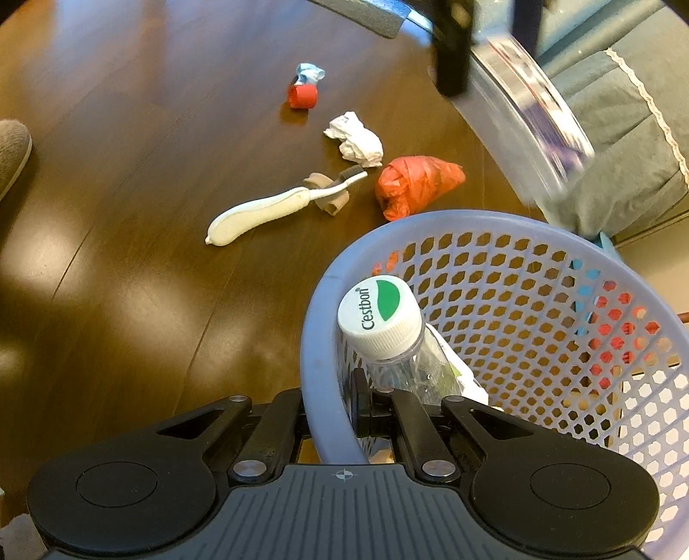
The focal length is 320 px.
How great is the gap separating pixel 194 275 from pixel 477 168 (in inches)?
20.14

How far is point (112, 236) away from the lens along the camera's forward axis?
0.247m

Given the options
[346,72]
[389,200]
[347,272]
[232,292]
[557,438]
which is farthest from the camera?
[346,72]

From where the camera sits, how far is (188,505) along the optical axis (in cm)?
4.5

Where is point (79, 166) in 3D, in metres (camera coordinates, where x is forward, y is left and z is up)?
(0.241, 0.272, 0.149)

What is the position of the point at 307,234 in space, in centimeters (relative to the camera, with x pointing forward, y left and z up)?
(33.2, 3.0, 7.5)

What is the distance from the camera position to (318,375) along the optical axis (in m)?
0.097

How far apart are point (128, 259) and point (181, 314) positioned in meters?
0.074

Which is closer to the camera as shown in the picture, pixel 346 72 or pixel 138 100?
pixel 138 100

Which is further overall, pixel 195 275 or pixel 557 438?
pixel 195 275

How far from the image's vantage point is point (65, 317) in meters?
0.211

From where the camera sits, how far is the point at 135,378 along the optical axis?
0.751 feet

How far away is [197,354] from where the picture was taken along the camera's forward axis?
258 millimetres

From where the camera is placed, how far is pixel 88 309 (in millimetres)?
223

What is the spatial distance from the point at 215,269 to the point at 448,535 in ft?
0.930

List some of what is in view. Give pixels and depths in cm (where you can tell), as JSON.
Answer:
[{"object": "beige scrap", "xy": [329, 202], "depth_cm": 33.3}, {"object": "red plastic bag", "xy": [415, 183], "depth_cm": 34.2}, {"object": "white toothbrush", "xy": [267, 209], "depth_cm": 29.5}, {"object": "bottle", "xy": [379, 318]}, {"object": "red-and-blue wad", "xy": [303, 88], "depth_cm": 34.7}]

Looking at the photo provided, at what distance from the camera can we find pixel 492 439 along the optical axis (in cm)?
6.5

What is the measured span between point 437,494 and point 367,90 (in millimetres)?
557
